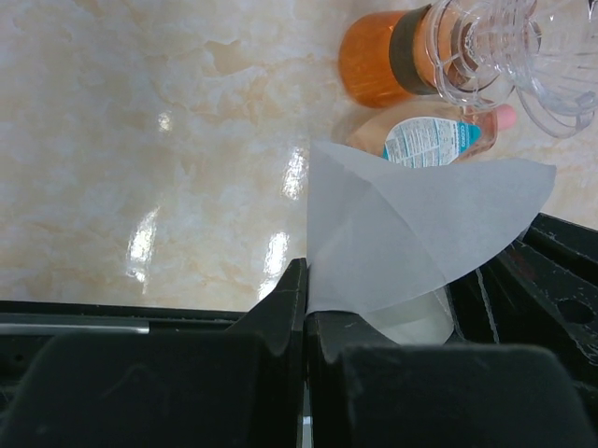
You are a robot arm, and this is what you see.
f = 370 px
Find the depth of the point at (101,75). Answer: roughly 288 mm
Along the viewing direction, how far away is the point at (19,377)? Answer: roughly 312 mm
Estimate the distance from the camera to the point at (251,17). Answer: roughly 320 mm
